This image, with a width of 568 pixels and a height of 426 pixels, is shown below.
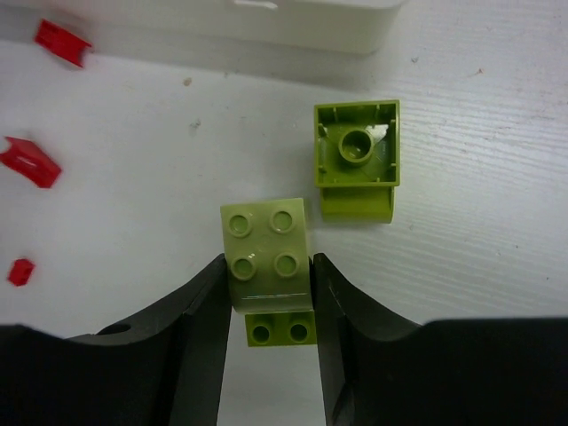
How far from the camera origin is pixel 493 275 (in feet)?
0.588

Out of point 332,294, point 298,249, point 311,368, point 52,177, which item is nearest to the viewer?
point 332,294

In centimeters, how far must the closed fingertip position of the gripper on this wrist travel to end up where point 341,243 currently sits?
5.7

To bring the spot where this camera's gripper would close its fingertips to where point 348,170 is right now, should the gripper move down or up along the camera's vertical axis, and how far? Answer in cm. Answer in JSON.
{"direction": "up", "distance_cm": 3.6}

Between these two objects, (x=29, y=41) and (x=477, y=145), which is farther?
(x=29, y=41)

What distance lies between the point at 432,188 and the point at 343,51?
0.285 feet

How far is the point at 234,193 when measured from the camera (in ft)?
0.673

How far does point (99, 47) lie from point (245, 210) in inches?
6.82

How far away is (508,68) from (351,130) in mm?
107

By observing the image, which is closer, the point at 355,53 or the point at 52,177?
the point at 355,53

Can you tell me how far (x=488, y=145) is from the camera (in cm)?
17.7

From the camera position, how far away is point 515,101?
17.4 centimetres

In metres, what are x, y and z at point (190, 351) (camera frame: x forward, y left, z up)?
(0.078, 0.021, -0.030)

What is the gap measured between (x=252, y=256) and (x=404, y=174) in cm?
10.2

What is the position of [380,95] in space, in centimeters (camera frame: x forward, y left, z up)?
(18.7, -5.1, 6.4)

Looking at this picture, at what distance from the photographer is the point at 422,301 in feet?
0.612

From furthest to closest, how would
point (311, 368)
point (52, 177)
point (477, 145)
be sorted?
point (52, 177)
point (311, 368)
point (477, 145)

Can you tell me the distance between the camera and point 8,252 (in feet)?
0.788

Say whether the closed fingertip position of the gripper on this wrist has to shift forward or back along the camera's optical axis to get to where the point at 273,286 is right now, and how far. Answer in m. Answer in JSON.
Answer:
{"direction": "back", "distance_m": 0.020}

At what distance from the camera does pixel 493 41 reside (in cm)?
17.5

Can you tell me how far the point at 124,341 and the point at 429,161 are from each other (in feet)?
0.550

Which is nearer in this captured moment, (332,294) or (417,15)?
(332,294)

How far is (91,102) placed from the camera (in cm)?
22.2

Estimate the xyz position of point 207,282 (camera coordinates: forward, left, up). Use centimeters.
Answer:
(10.7, 2.4, -2.0)

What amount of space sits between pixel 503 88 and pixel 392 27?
64 mm

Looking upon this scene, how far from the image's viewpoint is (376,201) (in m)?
0.149

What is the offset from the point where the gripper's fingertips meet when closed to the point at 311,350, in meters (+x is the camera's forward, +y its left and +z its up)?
(0.050, -0.020, -0.057)
